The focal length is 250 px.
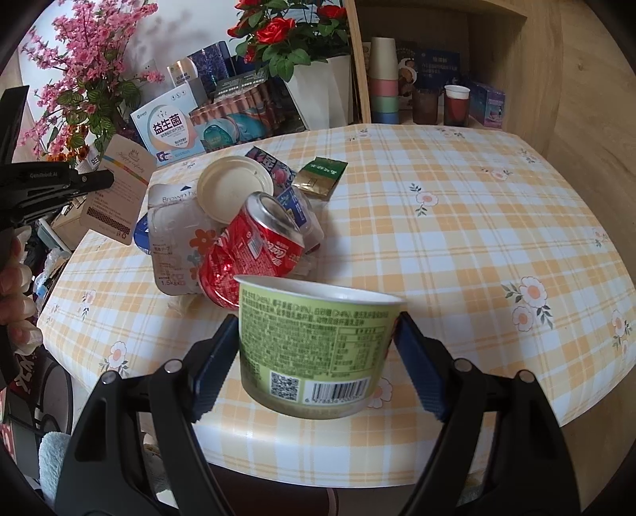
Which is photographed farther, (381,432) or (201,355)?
(381,432)

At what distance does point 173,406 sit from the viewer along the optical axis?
0.053 meters

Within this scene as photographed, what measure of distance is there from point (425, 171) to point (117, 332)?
0.500m

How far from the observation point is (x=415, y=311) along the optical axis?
19.9 cm

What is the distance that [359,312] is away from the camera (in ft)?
0.273

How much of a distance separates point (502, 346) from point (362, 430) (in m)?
0.137

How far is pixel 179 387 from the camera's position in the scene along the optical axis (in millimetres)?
64

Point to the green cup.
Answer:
(316, 349)

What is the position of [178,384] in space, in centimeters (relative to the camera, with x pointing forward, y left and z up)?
(6.4, 4.7, -4.4)

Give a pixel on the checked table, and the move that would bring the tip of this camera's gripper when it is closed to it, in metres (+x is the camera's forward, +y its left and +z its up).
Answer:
(477, 238), offset (0.107, -0.181, 0.055)

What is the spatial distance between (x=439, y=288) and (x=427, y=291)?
13mm

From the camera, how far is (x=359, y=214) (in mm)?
292

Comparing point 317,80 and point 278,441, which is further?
point 317,80

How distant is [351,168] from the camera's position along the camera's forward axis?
366mm

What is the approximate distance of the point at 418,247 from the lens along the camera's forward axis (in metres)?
0.244

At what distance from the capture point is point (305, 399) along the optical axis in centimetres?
8.3

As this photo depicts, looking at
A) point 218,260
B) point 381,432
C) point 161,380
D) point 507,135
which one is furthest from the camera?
point 507,135

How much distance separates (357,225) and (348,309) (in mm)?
208

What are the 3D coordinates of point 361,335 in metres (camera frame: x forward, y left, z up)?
(0.085, -0.016, -0.029)
